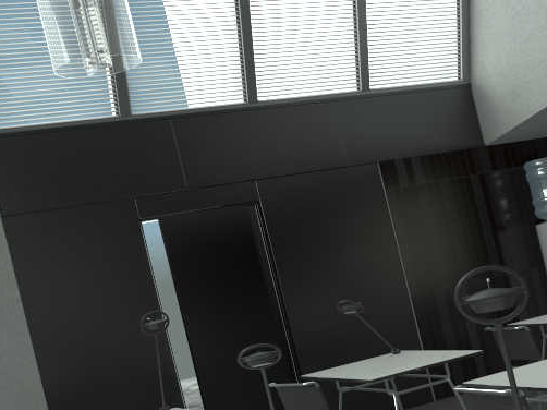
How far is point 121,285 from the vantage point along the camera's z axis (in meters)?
6.86

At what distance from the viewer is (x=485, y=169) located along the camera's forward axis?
816 cm

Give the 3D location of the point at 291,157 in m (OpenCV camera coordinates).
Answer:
(0.14, -0.36, 7.49)

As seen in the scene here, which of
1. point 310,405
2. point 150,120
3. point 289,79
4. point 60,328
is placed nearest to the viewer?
point 310,405

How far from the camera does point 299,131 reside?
7558mm

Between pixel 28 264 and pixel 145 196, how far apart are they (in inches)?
37.1

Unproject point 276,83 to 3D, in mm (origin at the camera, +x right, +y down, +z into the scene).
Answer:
(27, -933, 7560)

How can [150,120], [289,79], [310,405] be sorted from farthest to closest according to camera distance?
[289,79] → [150,120] → [310,405]

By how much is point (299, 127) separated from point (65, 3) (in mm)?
3710

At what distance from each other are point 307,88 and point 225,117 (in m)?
0.76

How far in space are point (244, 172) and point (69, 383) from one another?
1.99 m

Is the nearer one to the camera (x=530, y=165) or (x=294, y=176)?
(x=294, y=176)

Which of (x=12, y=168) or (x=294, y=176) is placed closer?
(x=12, y=168)

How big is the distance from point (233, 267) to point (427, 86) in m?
2.35

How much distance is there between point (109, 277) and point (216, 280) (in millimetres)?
747

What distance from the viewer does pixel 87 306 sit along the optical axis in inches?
266

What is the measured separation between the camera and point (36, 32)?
674 centimetres

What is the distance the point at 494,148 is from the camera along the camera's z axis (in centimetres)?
823

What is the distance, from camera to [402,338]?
25.0ft

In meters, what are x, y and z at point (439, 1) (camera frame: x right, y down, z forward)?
(1.38, -1.68, 8.04)

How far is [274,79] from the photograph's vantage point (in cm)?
750

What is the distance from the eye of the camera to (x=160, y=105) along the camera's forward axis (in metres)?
7.21
